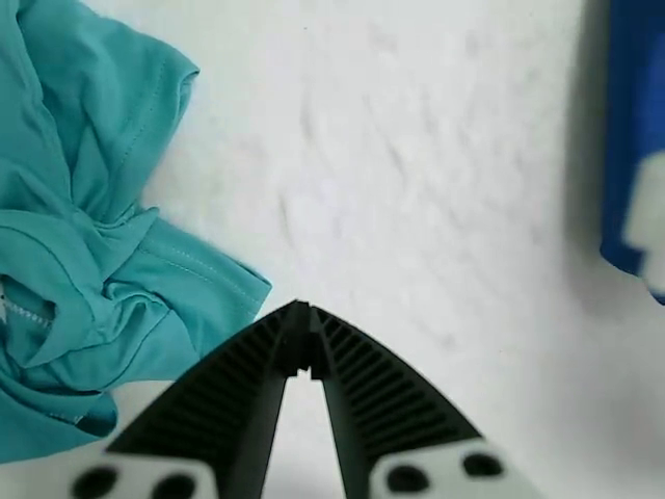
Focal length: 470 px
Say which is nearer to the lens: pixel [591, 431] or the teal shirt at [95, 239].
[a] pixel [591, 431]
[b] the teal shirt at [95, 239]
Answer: b
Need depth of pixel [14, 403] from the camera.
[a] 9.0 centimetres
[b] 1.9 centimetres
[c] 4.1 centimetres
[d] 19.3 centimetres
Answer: d
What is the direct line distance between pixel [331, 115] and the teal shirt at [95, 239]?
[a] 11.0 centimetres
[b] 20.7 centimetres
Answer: a
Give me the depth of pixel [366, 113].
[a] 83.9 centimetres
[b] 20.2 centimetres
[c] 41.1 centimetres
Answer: b
